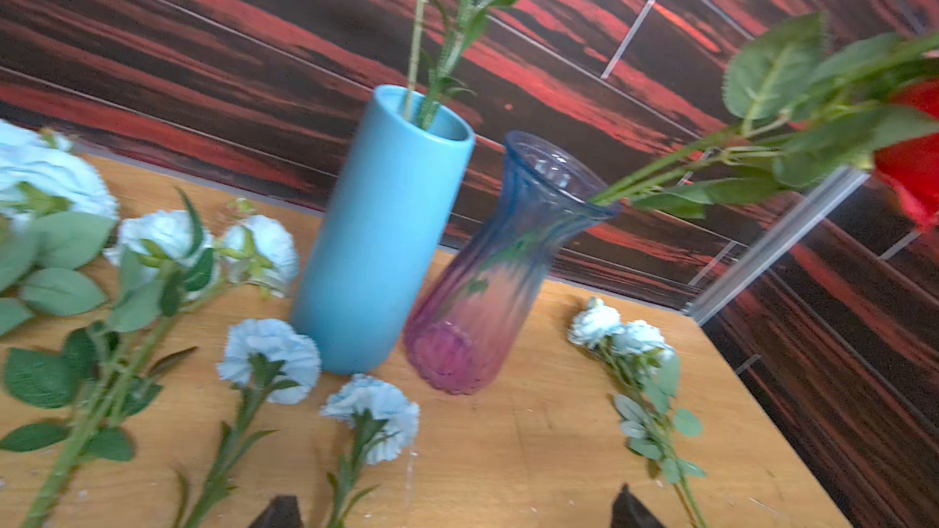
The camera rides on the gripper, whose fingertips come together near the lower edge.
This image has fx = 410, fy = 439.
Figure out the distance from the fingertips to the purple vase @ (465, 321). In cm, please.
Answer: Approx. 25.9 centimeters
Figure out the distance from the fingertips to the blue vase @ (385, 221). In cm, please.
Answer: Approx. 20.1 centimeters
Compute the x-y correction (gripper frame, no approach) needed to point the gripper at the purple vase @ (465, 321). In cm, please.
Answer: Right by 1.8 centimeters, then down by 10.0 centimeters
